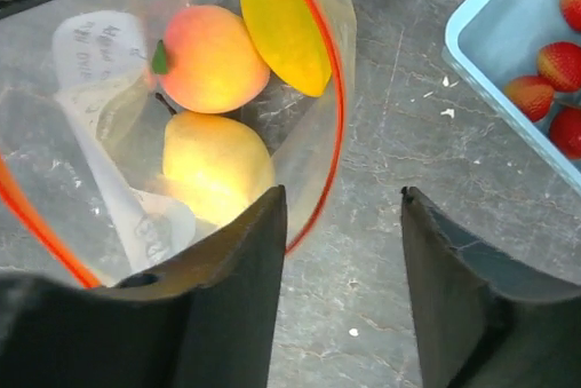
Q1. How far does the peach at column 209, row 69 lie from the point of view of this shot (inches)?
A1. 11.5in

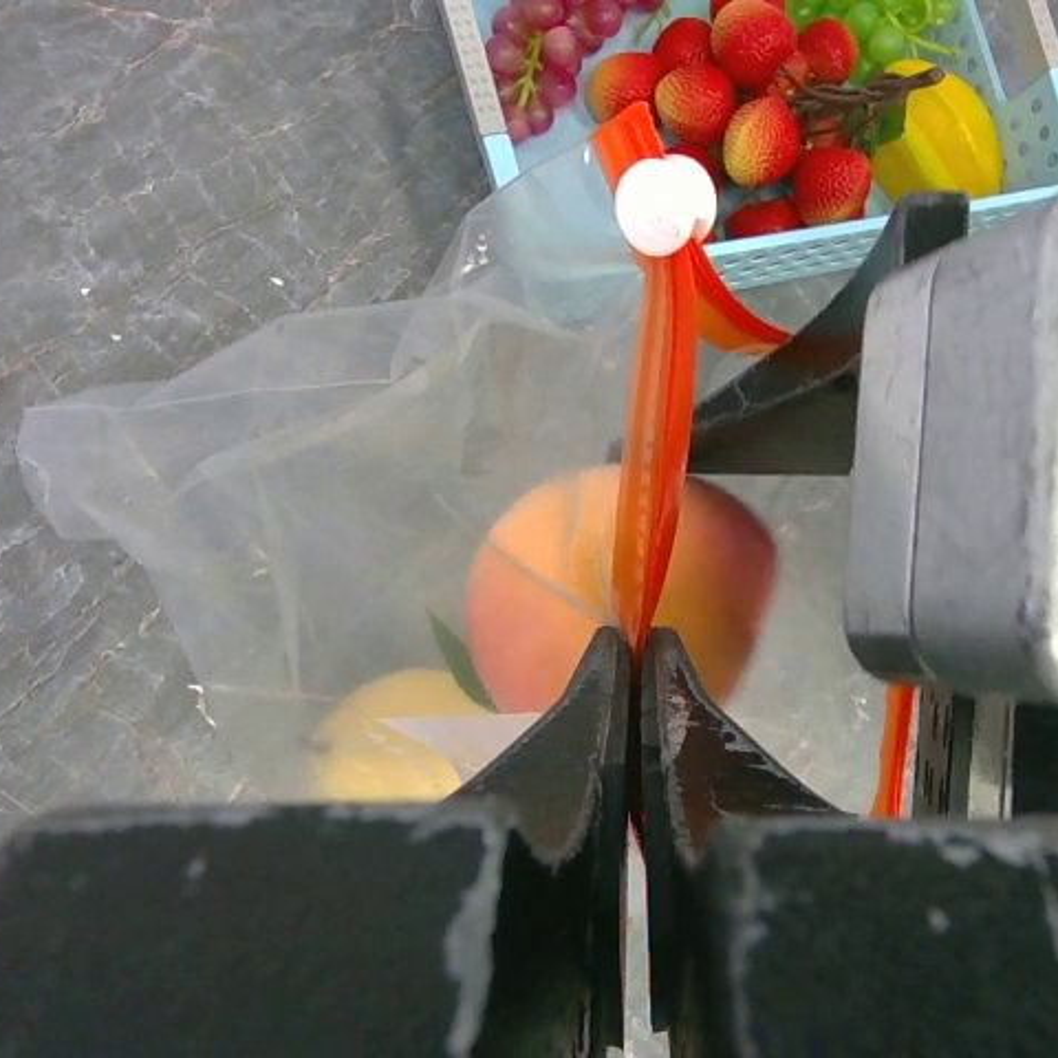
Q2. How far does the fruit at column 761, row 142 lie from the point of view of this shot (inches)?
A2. 15.4in

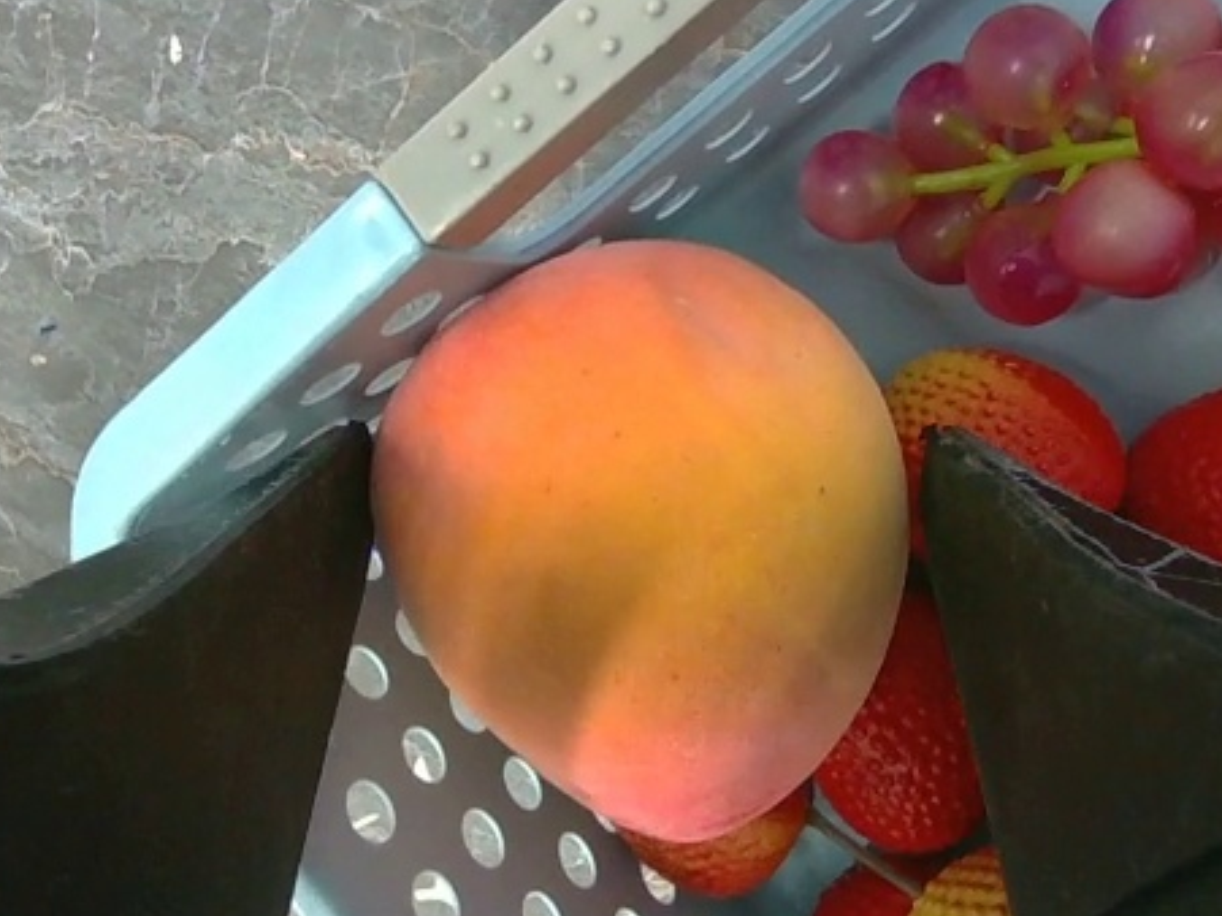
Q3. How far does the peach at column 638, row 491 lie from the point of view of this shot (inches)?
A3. 4.3in

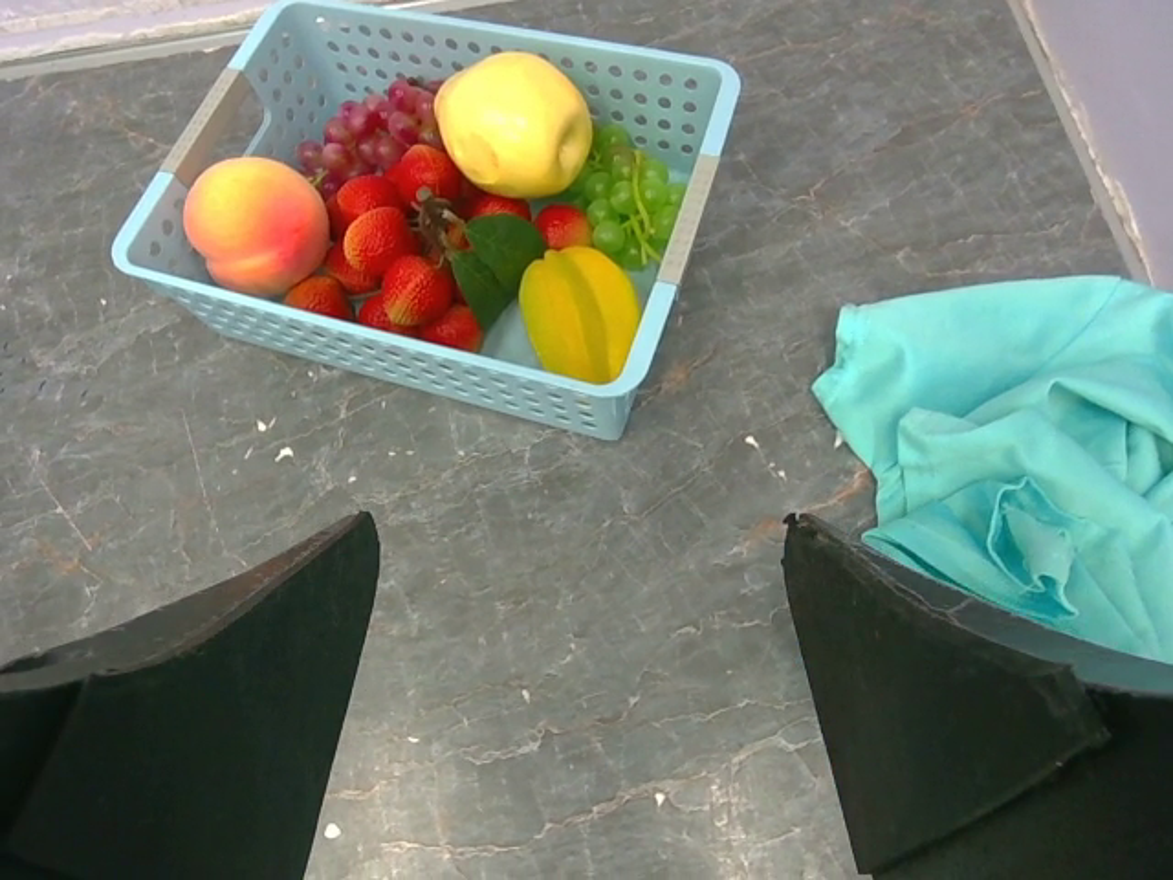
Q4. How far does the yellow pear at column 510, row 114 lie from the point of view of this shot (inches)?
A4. 14.5in

